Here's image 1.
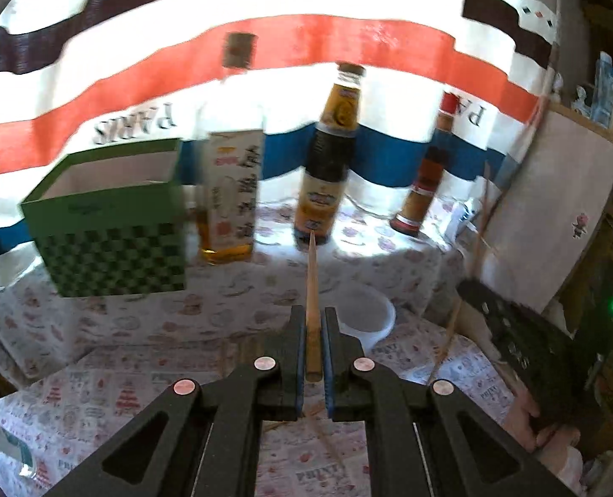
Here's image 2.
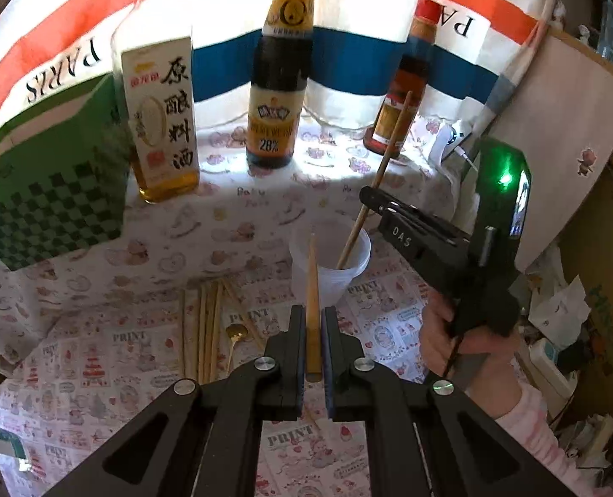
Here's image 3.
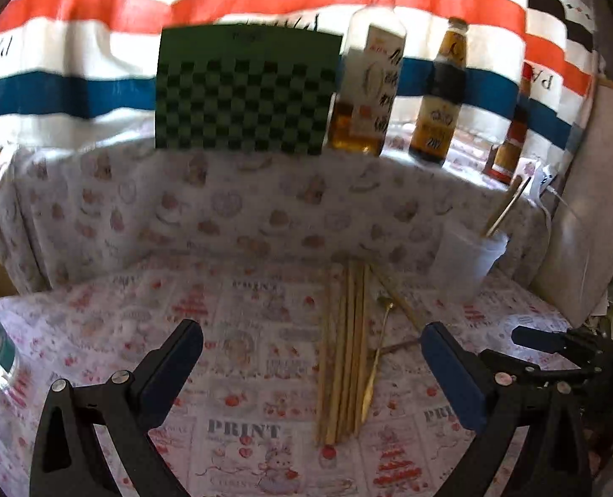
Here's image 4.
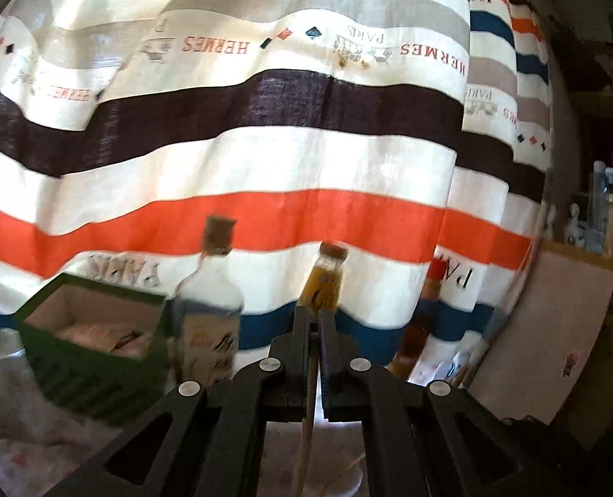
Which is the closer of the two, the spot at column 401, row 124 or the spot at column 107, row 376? The spot at column 107, row 376
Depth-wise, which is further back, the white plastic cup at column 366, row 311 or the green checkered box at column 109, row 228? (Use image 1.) The white plastic cup
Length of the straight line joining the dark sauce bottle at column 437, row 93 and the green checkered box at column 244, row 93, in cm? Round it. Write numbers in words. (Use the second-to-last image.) Twenty-six centimetres
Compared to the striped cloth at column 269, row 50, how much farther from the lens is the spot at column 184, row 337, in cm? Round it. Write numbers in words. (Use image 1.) Thirteen centimetres
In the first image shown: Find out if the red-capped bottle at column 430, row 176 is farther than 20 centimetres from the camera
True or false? True
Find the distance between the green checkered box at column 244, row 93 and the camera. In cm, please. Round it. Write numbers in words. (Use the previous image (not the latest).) Twenty centimetres
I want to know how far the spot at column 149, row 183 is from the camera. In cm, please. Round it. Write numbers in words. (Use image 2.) Twenty-one centimetres
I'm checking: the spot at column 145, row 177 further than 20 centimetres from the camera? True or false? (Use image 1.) True
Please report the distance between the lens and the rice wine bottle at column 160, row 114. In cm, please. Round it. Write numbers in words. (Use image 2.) Seventeen centimetres
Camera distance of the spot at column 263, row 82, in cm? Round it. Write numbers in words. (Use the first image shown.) Twenty-three centimetres
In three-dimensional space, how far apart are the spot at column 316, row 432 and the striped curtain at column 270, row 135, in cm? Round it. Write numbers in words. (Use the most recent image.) Thirty-eight centimetres
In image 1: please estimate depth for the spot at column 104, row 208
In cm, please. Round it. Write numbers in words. Seventeen centimetres
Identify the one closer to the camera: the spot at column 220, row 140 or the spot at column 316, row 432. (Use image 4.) The spot at column 220, row 140
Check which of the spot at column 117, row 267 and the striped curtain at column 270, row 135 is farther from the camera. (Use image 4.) The spot at column 117, row 267
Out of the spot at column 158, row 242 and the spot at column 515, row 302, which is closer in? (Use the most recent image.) The spot at column 158, row 242
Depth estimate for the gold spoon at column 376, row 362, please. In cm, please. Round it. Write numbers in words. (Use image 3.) Twenty-two centimetres
